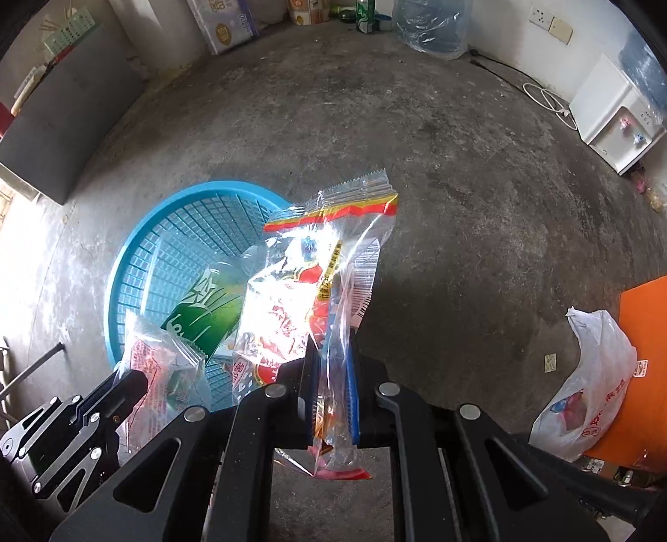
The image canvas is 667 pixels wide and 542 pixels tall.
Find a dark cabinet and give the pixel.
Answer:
(62, 113)

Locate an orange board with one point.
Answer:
[644,335]

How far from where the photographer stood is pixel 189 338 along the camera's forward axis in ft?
0.65

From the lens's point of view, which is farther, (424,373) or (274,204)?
(424,373)

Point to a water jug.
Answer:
[430,23]

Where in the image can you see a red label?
[314, 267]

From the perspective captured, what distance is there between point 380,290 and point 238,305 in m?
0.25

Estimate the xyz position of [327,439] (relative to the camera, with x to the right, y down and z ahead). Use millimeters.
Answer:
(-2, 72, 97)

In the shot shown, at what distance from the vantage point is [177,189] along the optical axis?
49.6 centimetres

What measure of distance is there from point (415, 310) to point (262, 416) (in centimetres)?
37.3

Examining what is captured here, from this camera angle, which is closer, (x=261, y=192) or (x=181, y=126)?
(x=261, y=192)

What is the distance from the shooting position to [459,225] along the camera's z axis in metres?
0.44

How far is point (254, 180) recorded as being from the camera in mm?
486

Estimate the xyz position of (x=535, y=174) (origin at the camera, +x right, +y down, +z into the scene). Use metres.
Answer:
(0.493, -0.238, 0.472)

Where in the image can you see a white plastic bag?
[589,386]

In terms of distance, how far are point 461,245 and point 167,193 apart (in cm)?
62.2

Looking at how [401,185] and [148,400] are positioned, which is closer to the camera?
[148,400]

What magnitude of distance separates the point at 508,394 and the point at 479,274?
8.90 inches

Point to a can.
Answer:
(366, 12)

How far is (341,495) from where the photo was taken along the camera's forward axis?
32.7cm

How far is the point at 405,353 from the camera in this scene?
38.8 cm

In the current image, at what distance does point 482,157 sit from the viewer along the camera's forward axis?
1.590 ft

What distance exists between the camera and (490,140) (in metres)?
0.50
